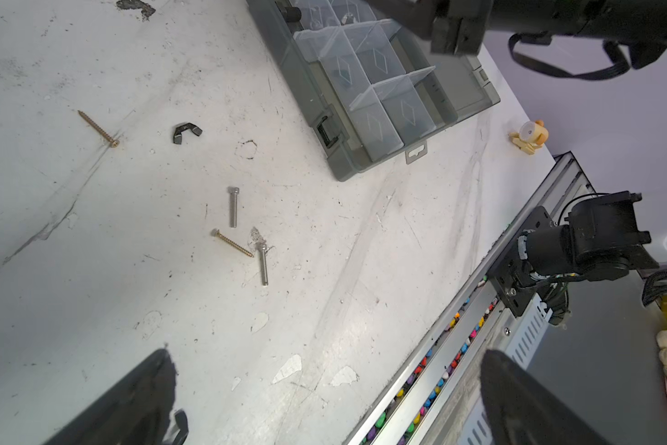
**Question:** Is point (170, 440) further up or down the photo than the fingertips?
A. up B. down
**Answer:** B

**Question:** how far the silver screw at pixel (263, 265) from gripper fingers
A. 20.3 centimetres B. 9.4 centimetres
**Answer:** A

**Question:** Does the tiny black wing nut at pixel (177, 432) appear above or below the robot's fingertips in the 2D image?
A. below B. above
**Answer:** A

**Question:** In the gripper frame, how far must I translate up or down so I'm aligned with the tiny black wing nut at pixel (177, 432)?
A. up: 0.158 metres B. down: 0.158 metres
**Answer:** B

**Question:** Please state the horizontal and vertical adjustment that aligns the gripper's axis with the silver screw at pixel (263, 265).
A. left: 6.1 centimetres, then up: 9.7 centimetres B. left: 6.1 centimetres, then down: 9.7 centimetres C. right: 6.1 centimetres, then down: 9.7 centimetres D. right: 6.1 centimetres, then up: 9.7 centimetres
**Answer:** B

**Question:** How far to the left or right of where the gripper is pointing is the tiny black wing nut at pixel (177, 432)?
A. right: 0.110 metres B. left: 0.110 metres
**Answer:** B

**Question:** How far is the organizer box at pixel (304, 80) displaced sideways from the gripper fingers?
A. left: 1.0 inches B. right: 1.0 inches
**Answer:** A

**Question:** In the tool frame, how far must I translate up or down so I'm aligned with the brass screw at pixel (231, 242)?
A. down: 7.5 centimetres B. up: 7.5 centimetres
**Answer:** A

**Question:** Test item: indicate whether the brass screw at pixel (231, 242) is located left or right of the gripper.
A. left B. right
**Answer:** A

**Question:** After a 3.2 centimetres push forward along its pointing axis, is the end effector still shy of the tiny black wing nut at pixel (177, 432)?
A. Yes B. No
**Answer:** A

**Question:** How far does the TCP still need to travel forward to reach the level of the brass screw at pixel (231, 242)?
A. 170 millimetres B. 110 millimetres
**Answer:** A

